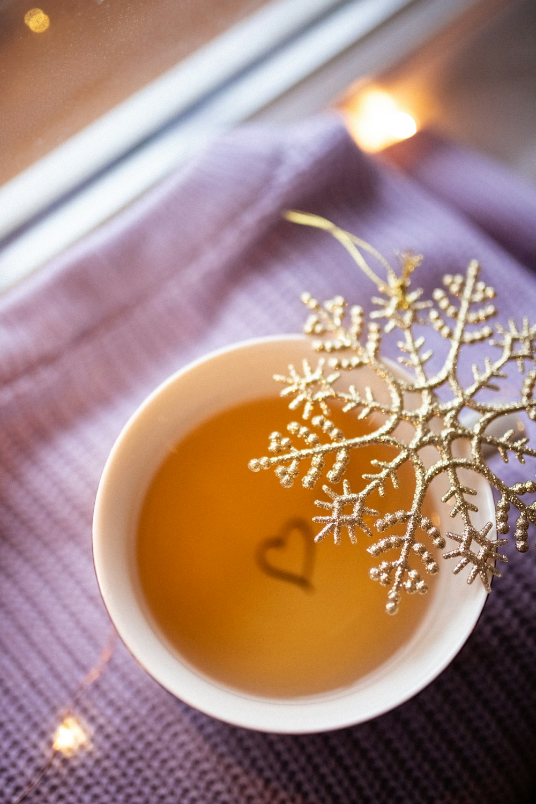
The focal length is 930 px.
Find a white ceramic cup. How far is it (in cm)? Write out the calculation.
Location: (128, 600)
Edge pixels: (132, 416), (389, 709)
Size in pixels = sqrt((389 - 132)^2 + (709 - 416)^2) = 390 px
Real size: about 9.4 cm
Depth = focal length * real size / size in pixels = 930 * 9.4 / 390 = 22.4 cm
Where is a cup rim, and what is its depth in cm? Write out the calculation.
Location: (217, 691)
Edge pixels: (104, 466), (371, 717)
Size in pixels = sqrt((371 - 104)^2 + (717 - 466)^2) = 366 px
Real size: about 8.5 cm
Depth = focal length * real size / size in pixels = 930 * 8.5 / 366 = 21.6 cm
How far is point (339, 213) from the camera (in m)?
0.30
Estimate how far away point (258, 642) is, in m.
0.24
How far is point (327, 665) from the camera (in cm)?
23.4
